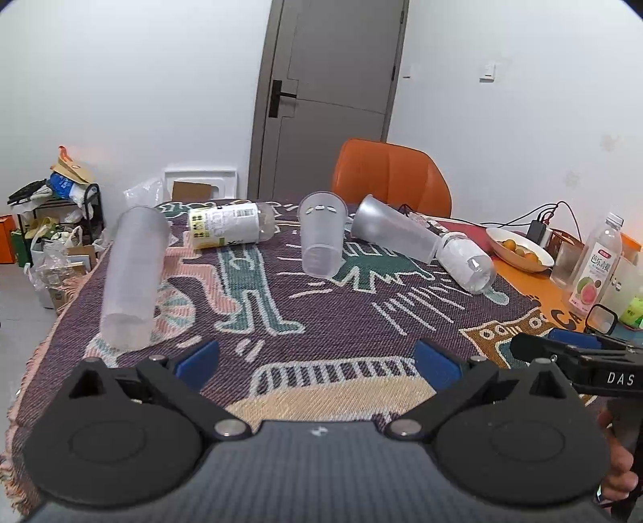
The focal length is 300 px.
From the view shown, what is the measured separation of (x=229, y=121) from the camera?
5.218 ft

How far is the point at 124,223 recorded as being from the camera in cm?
32.2

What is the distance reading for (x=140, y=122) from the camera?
4.624 ft

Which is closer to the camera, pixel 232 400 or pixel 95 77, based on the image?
pixel 232 400

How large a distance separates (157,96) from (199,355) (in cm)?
187.1

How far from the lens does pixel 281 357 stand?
11.17 inches

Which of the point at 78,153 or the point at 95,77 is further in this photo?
the point at 78,153

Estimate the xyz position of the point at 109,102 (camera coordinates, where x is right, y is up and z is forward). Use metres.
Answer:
(-1.262, 1.003, 1.263)

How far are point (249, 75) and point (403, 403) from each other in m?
1.828

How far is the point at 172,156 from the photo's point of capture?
158.4 cm

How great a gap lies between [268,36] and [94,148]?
1.271 metres

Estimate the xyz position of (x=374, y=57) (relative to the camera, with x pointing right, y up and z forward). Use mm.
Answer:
(364, 1384, 1581)

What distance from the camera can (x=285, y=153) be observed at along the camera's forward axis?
178.3 centimetres

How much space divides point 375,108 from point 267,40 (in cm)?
84.2

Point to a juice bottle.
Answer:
[598, 265]

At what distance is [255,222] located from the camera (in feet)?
1.441

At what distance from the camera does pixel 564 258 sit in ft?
1.771

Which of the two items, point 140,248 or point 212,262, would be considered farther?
point 212,262
